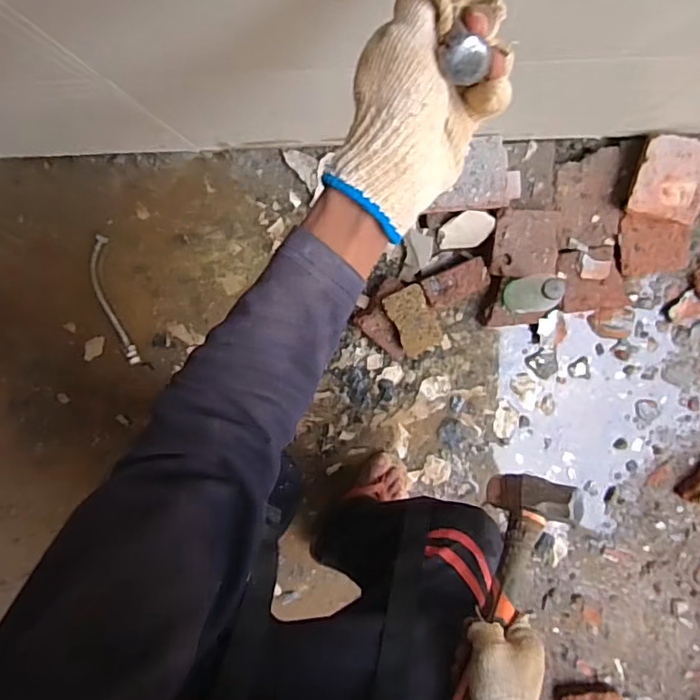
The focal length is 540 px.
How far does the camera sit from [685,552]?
985mm

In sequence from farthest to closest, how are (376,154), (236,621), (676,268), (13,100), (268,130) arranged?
(676,268) > (268,130) > (13,100) > (236,621) > (376,154)

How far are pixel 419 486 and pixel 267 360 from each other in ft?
2.46

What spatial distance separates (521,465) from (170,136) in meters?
0.80

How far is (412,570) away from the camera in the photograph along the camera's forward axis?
600 millimetres

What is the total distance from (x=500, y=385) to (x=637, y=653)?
21.99 inches

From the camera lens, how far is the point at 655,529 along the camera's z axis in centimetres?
98.7

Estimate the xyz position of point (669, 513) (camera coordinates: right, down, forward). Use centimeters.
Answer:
(56.9, 29.2, 97.9)

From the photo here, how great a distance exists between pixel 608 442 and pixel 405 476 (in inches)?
14.43

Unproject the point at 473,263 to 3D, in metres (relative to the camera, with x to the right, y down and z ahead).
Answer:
(0.199, -0.139, 0.883)

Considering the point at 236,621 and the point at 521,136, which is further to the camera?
the point at 521,136

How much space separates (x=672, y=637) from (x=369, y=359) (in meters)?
0.75

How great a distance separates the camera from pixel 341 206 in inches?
11.85

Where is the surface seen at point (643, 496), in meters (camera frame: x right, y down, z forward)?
(0.526, 0.263, 0.985)

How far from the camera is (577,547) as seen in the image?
3.283 ft

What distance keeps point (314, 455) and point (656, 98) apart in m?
0.76

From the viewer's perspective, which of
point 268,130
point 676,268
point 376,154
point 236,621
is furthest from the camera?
point 676,268

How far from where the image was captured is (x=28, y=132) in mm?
744

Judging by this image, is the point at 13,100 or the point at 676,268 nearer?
the point at 13,100

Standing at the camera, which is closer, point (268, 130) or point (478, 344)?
point (268, 130)

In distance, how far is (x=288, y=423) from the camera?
330mm

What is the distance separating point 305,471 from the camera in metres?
1.00

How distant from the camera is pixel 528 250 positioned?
863mm
